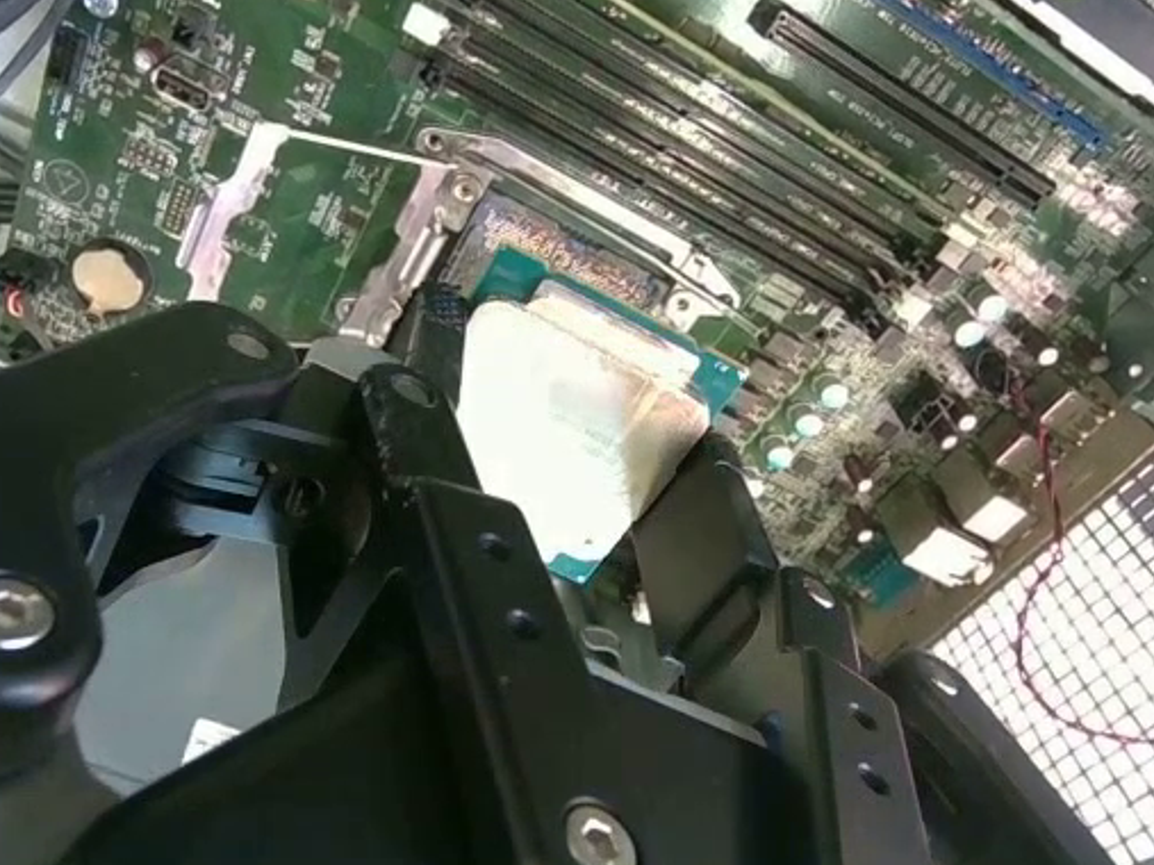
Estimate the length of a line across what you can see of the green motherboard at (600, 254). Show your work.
True size: about 31.9 cm
Edges: (28, 254), (1143, 254)
Size in the image = 1143 - 28 = 1115 px
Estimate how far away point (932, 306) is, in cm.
26.3
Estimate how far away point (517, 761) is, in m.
0.064
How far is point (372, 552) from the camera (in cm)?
9.4
